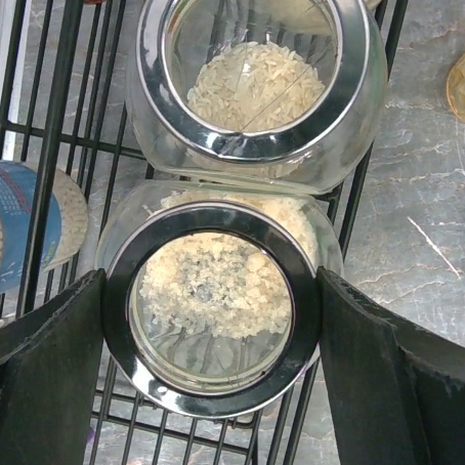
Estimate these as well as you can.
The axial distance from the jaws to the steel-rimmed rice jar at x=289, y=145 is 1.9 cm.
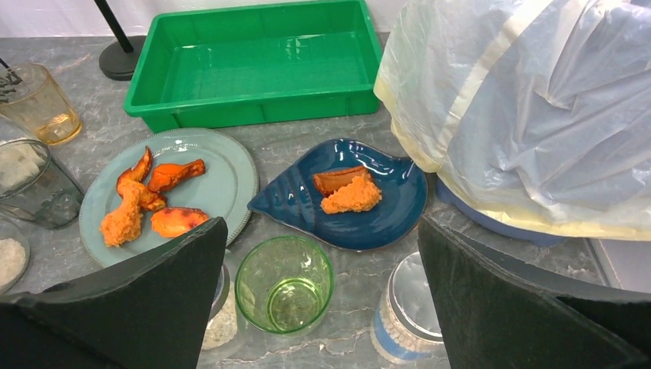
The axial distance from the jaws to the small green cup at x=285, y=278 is 6.7 cm.
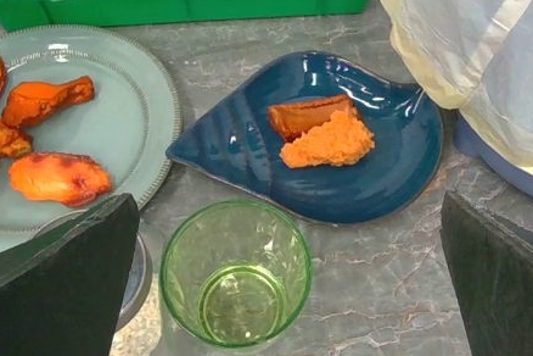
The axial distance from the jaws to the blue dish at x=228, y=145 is 18.1 cm.
